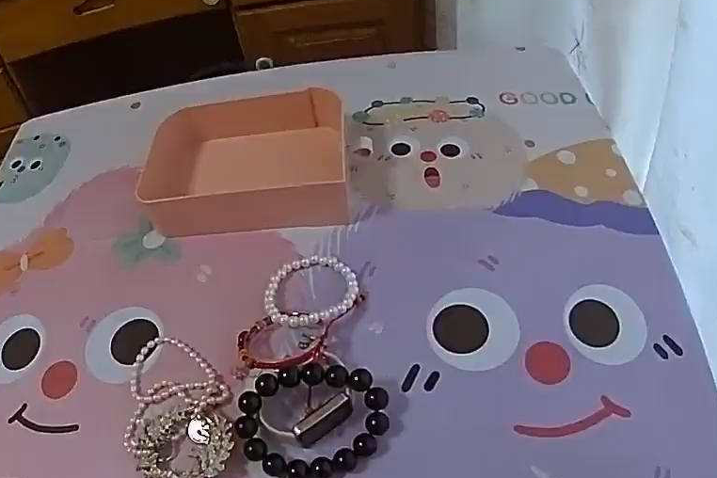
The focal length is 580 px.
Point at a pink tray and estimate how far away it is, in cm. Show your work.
Location: (242, 164)
Edge pixels: (142, 169), (345, 154)
Span in the image = √((345 − 142)² + (169 − 154)²) = 204 px
Actual span ≈ 18.5 cm
Distance from the camera = focal length × actual span / span in the image = 580 × 18.5 / 204 = 52.6 cm
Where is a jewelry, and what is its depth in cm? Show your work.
Location: (321, 423)
Edge pixels: (234, 425), (388, 419)
Span in the image = √((388 − 234)² + (425 − 419)²) = 154 px
Actual span ≈ 9.9 cm
Distance from the camera = focal length × actual span / span in the image = 580 × 9.9 / 154 = 37.3 cm
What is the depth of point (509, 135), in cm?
49.2
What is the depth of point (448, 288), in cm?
41.7
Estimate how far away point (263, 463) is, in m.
0.361
